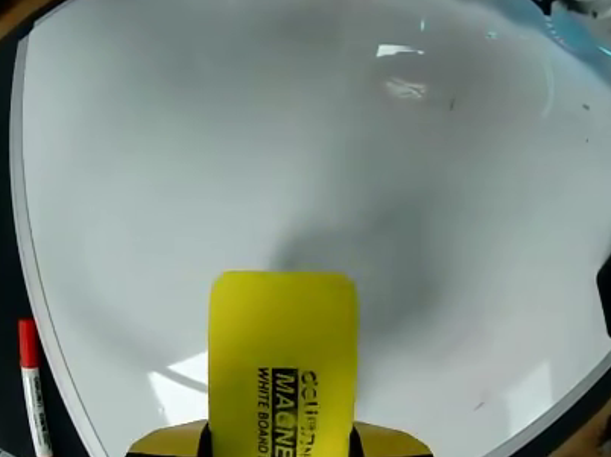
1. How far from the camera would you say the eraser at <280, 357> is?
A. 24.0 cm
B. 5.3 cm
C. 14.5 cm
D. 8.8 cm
D
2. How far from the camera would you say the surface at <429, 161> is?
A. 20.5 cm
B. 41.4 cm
A
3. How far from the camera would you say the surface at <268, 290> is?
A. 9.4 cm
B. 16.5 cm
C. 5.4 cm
A
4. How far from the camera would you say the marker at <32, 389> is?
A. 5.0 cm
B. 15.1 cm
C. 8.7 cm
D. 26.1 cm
B
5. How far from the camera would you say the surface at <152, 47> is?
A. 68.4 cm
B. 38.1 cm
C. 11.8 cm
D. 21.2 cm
D
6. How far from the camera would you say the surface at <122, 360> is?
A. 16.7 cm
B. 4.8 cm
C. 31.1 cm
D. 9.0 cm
A
